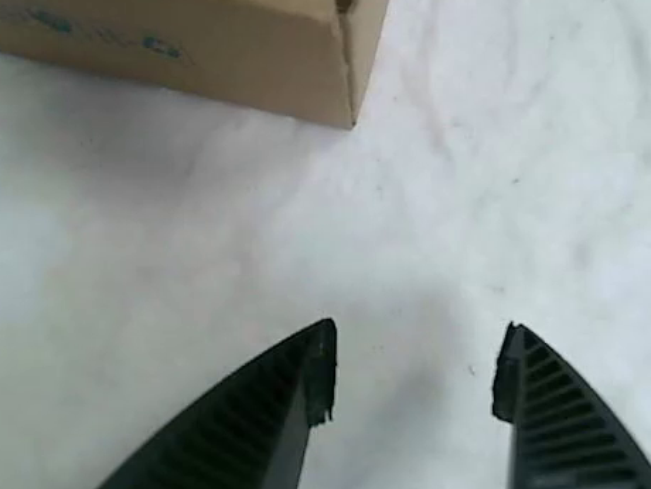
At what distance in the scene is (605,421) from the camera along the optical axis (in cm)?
9.7

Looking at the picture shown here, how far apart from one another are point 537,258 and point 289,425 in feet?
0.256

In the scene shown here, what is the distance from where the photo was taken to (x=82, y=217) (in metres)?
0.169

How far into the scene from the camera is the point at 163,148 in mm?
169

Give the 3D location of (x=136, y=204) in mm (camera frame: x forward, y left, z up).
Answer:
(168, 48, 10)

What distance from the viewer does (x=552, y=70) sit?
160 millimetres

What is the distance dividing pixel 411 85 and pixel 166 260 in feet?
0.249

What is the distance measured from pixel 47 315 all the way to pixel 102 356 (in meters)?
0.018

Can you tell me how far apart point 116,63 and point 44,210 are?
0.141 ft

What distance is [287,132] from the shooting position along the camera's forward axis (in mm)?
165

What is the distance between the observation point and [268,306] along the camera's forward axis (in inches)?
6.22

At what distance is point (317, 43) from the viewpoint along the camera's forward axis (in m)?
0.116

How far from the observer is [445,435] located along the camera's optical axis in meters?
0.147

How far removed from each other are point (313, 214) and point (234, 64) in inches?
1.62

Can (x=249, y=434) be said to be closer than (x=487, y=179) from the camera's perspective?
Yes

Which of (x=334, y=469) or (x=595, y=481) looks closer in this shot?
(x=595, y=481)

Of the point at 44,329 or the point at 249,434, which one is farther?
the point at 44,329

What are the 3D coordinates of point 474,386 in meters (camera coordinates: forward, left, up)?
(0.148, -0.035, -0.034)

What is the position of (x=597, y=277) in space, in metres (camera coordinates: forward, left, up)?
(0.149, -0.066, -0.008)

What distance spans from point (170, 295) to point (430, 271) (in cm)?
6.5

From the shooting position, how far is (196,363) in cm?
15.8
